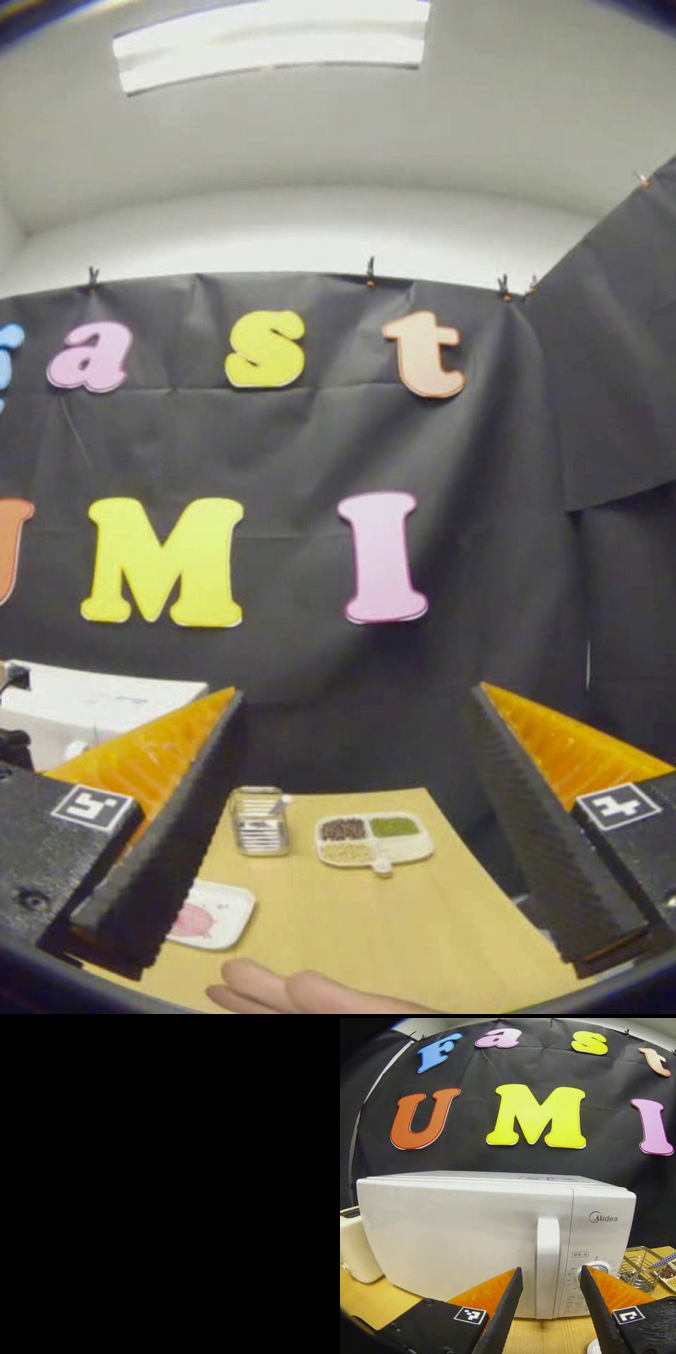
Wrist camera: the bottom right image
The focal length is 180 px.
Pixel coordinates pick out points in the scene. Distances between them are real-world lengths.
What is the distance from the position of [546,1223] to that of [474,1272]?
107 millimetres

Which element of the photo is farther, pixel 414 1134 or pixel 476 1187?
pixel 414 1134

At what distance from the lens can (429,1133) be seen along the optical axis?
1.881 ft

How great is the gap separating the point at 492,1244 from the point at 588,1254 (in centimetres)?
9.7

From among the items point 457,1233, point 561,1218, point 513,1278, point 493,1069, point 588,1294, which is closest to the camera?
point 588,1294

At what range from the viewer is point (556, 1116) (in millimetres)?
531

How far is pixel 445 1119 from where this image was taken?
57.2 cm

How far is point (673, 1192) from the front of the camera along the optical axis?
17.12 inches

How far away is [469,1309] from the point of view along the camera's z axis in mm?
73

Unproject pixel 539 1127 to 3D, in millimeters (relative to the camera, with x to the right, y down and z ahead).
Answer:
(94, -218, 541)

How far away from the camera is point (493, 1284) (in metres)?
0.115

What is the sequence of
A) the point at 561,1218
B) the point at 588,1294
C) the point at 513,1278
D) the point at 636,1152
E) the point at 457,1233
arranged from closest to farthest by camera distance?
1. the point at 588,1294
2. the point at 513,1278
3. the point at 561,1218
4. the point at 457,1233
5. the point at 636,1152

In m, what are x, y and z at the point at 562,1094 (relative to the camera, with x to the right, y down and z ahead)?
(0.170, -0.381, 0.529)

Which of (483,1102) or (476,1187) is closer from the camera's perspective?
(476,1187)

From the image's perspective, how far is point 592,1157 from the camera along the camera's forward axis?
0.505 meters

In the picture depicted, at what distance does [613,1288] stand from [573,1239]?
2.72 inches

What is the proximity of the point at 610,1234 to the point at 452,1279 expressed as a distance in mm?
193

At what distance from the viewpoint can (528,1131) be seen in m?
0.546

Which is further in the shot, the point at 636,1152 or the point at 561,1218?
the point at 636,1152

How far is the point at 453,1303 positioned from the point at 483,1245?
8.4 centimetres

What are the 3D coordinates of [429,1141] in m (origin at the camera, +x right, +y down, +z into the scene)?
(-0.297, -0.182, 0.573)

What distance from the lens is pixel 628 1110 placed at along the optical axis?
1.541 feet
